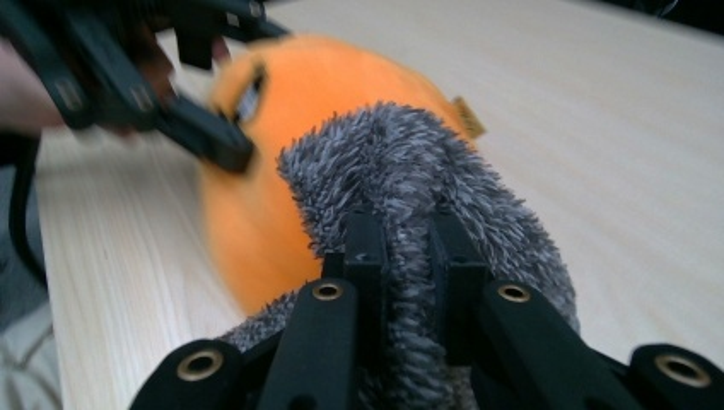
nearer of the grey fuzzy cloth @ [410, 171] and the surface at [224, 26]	the grey fuzzy cloth @ [410, 171]
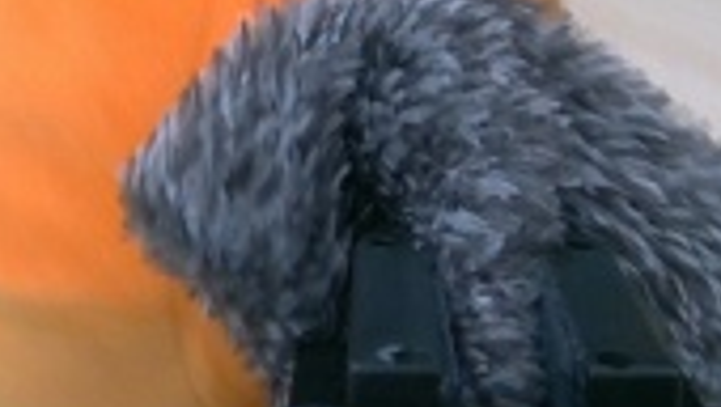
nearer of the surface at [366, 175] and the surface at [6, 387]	the surface at [366, 175]
